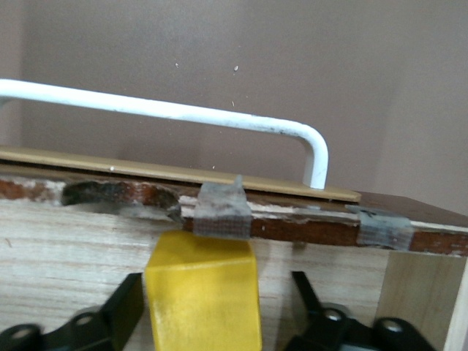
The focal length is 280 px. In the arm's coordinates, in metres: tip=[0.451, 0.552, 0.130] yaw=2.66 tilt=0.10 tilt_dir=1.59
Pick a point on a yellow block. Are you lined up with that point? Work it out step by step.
Yellow block: at (202, 295)
Going straight down, the gripper lands at: (217, 279)
Offset right in the image ≈ -0.005 m
Offset up in the image ≈ 0.019 m (as if seen from straight overhead; perspective puts the point's pixel below the landing spot)
Image right, in the arm's axes = (cos(yaw), sin(yaw)) = (cos(2.66), sin(2.66)) = (-0.886, 0.463)
Image up, in the arm's axes = (-sin(yaw), cos(yaw)) = (-0.463, -0.886)
Move = offset right × image right + offset up × image up = -0.005 × (-0.886, 0.463) + 0.019 × (-0.463, -0.886) = (-0.004, -0.019) m
Goal = tip + move = (0.451, 0.552) + (-0.004, -0.019) = (0.447, 0.533) m
Distance to move = √((-0.004)² + (-0.019)²) = 0.019 m
Lined up (within 0.02 m)? 0.019 < 0.02, so yes
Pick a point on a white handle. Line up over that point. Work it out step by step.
White handle: at (176, 110)
Going straight down, the gripper lands at: (217, 279)
Offset right in the image ≈ -0.016 m
Offset up in the image ≈ 0.095 m
Image right, in the arm's axes = (cos(yaw), sin(yaw)) = (cos(2.66), sin(2.66)) = (-0.886, 0.463)
Image up, in the arm's axes = (-sin(yaw), cos(yaw)) = (-0.463, -0.886)
Move = offset right × image right + offset up × image up = -0.016 × (-0.886, 0.463) + 0.095 × (-0.463, -0.886) = (-0.030, -0.092) m
Goal = tip + move = (0.451, 0.552) + (-0.030, -0.092) = (0.421, 0.460) m
Distance to move = √((-0.030)² + (-0.092)²) = 0.097 m
Lined up to begin with (within 0.02 m)? 0.097 ≥ 0.02, so no
